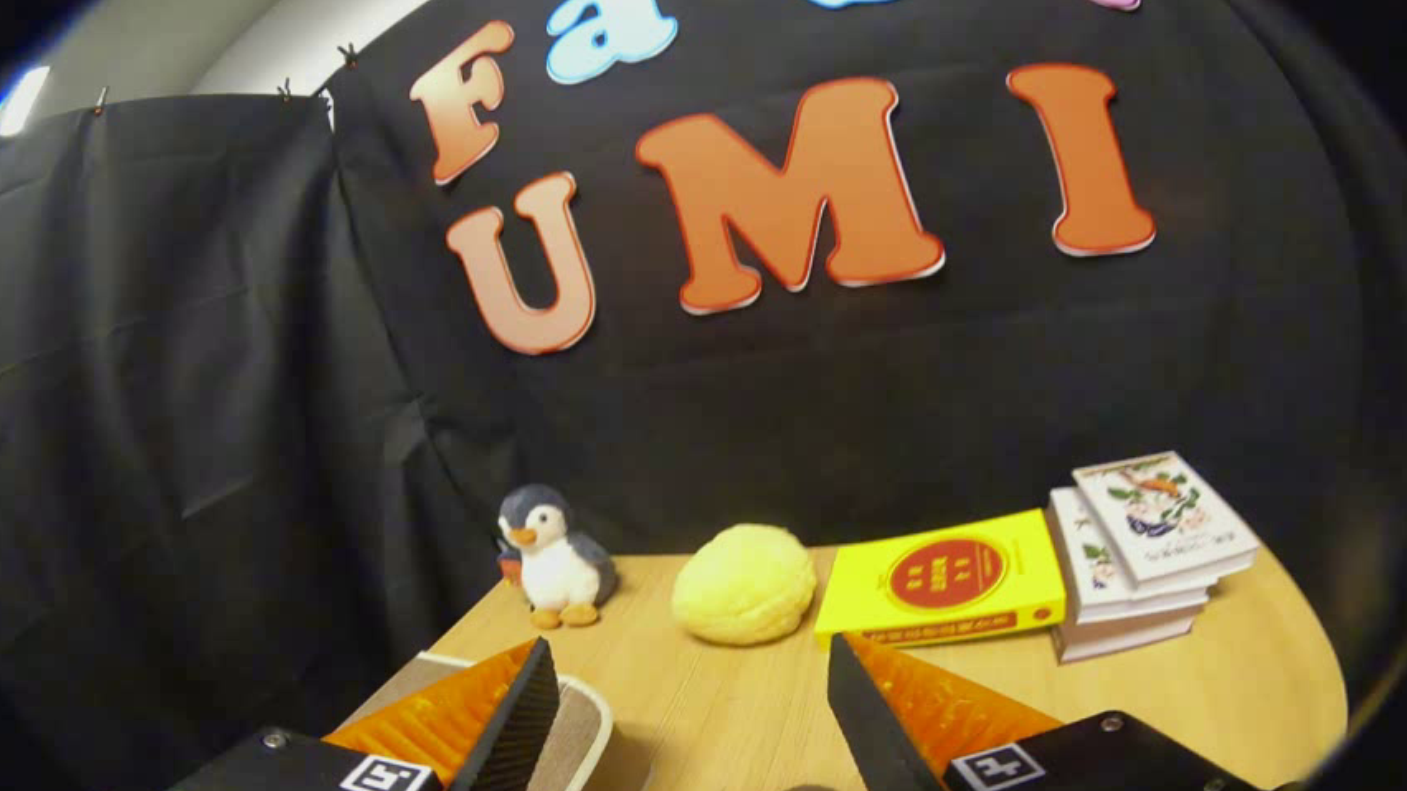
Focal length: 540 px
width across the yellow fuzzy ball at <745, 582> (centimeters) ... 15.6
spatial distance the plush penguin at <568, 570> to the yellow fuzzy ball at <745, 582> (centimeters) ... 26.3
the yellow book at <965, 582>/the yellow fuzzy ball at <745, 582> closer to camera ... yellow book
